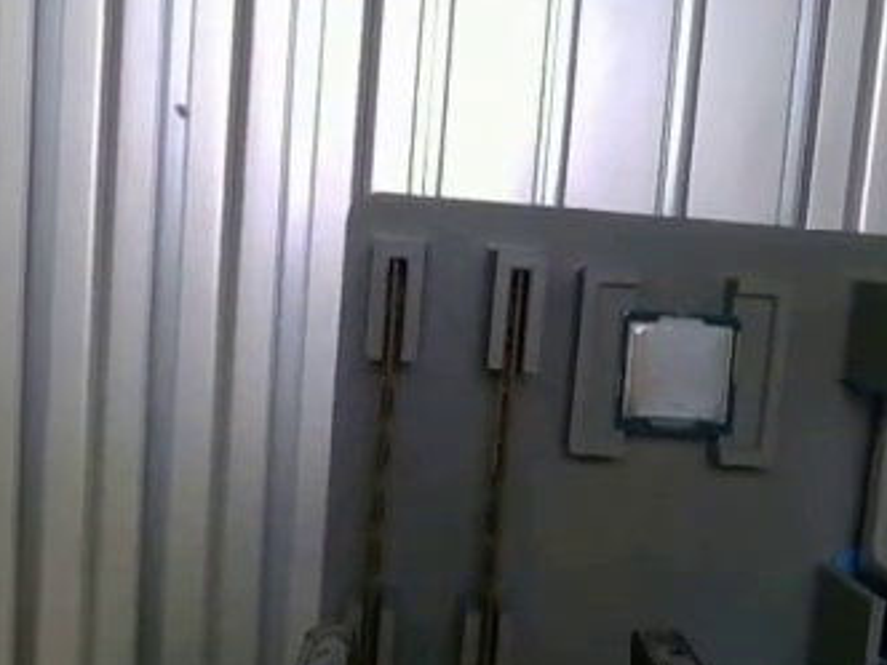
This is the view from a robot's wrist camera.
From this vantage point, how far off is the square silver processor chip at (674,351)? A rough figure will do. ~0.32m
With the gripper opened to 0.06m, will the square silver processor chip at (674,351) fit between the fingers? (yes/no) yes
